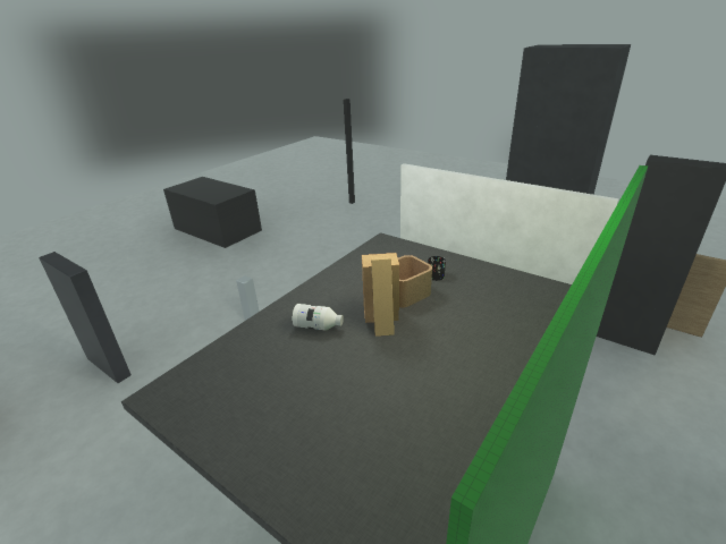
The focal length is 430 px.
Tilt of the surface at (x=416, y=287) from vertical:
0°
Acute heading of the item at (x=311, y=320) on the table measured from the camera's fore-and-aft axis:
75°
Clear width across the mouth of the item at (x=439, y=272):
56 millimetres
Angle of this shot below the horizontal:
30°
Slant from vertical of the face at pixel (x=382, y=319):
18°
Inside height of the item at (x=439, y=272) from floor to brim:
61 millimetres
